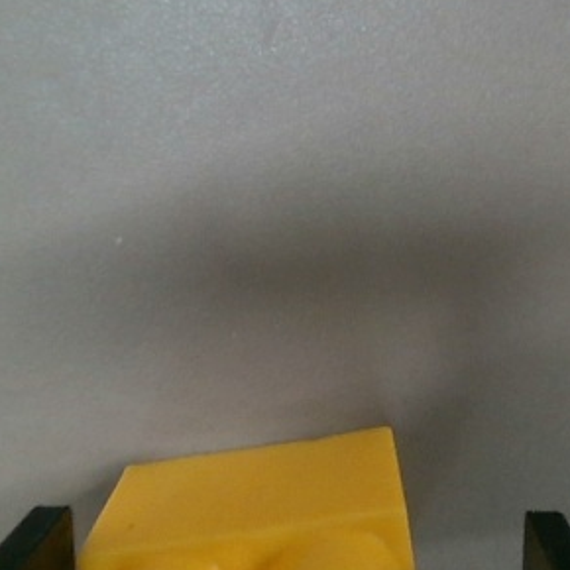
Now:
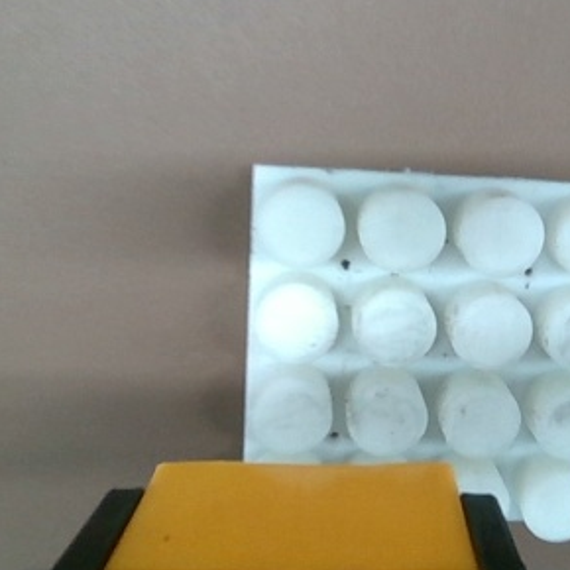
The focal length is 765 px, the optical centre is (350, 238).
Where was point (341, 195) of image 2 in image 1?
out of view
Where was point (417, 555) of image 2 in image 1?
moved
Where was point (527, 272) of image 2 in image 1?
out of view
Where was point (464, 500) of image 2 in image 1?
on the gripper
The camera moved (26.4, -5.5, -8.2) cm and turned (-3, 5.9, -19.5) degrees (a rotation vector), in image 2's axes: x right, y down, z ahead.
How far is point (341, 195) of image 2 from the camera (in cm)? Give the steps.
Same point in image 1: out of view, so can't triangulate
Depth by eye ≈ 24.9 cm
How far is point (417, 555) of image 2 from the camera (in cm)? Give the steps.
Same point in image 1: it moved, so can't triangulate
Depth by eye ≈ 12.5 cm
